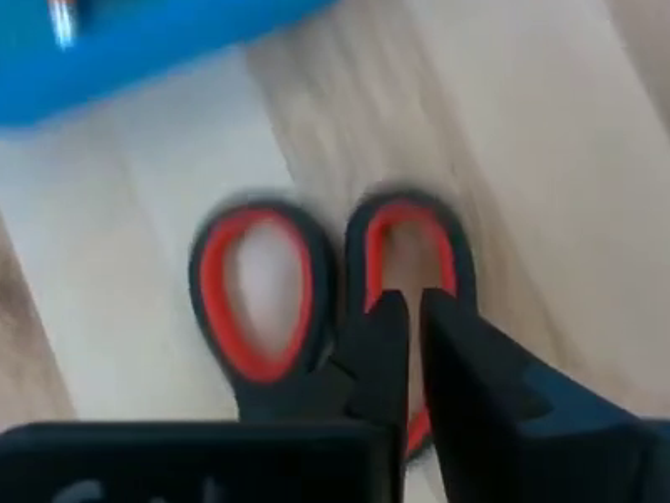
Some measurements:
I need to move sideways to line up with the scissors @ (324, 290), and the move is 1.9 centimeters left.
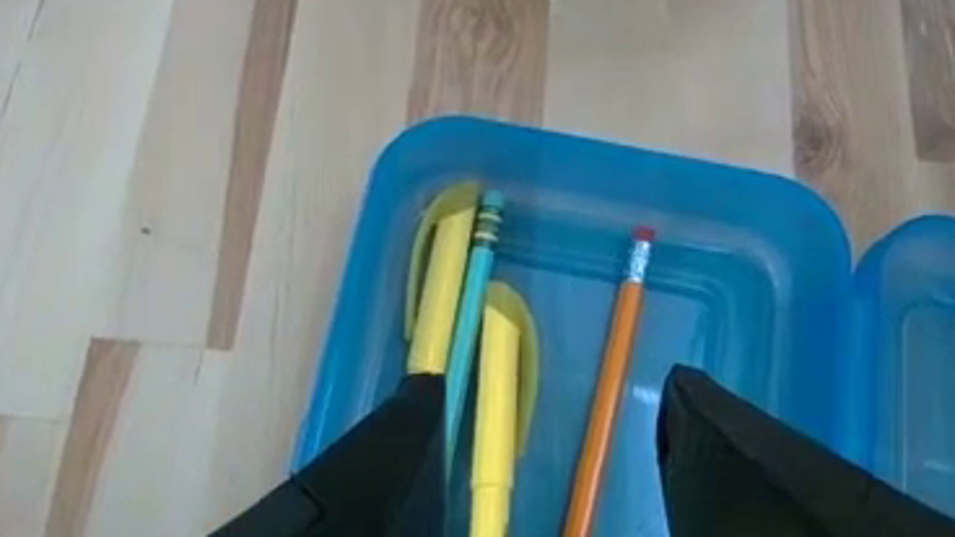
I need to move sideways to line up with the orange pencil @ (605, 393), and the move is 3.0 centimeters right.
